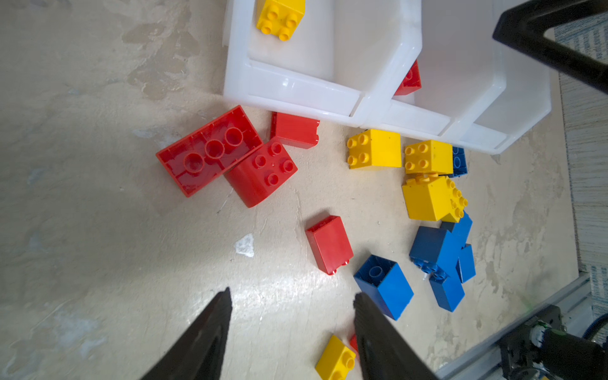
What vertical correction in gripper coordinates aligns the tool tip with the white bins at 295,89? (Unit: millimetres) For the arm to point straight at the white bins at 295,89, its up/down shift in the gripper's own frame is 77 mm up.
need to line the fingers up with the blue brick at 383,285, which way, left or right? Right, I think.
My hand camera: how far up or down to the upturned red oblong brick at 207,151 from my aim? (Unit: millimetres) Moving 42 mm up aligns it.
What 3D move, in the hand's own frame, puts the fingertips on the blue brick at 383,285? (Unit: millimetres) The hand-frame displacement from the fingertips to the blue brick at 383,285 is 78 mm right, 72 mm down and 69 mm forward.
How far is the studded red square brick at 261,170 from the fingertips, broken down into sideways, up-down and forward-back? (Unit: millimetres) Travel 26 mm left, 24 mm up and 86 mm forward.
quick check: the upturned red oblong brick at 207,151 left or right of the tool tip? Hmm, left.
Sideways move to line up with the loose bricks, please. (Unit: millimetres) It comes to 29 mm right.
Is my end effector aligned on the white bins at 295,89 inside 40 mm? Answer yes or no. no
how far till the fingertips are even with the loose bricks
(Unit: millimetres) Something like 82 mm.
